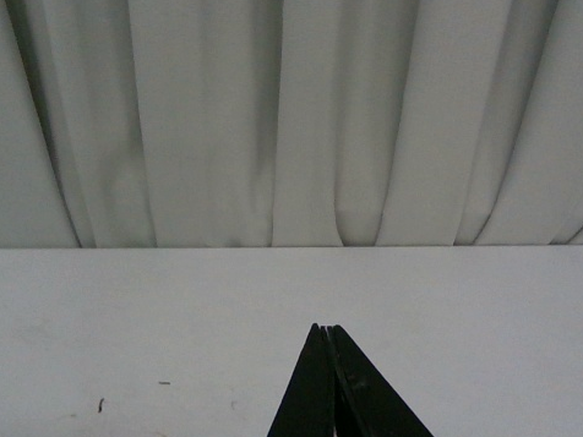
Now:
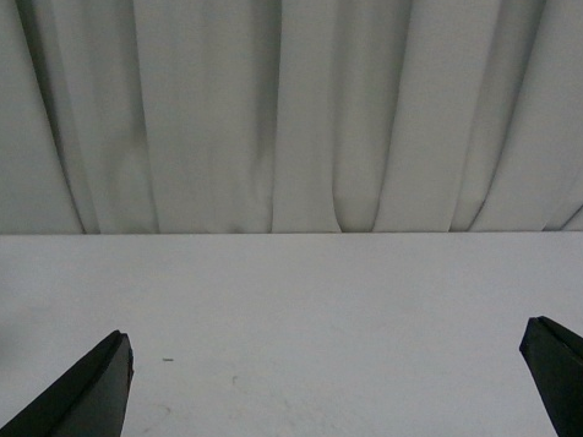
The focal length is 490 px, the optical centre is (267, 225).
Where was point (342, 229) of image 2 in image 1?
[344, 243]
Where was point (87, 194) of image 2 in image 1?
[82, 206]
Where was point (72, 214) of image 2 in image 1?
[68, 227]
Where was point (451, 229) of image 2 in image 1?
[456, 243]
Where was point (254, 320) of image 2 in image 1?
[253, 339]
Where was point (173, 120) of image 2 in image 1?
[170, 132]
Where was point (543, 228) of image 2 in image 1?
[550, 241]
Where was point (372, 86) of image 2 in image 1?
[376, 97]
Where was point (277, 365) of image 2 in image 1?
[277, 388]
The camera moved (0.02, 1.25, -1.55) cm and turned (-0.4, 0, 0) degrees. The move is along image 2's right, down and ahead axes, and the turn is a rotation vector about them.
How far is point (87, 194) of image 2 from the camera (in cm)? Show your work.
Same point in image 1: (82, 206)
Lens distortion: small
Corrected for the turn = (82, 206) rotated by (0.4, 0, 0) degrees = (82, 203)
Shift in y = 203 - 194 = 9 px, too small to triangulate
Estimated depth ~ 58.8 cm
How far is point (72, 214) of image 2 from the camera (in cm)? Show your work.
Same point in image 1: (68, 227)
Lens distortion: small
Corrected for the turn = (68, 227) rotated by (0.4, 0, 0) degrees = (68, 224)
Shift in y = 224 - 214 = 10 px
Pixels from centre = 224 - 225 = -1 px
Depth = (focal length * move down - pixels from centre * move ahead) / shift = (490 * 1.25 - (-1) * (-1.55)) / 10 = (612.5 - 1.55) / 10 = 610.95 / 10 = 61.1 cm
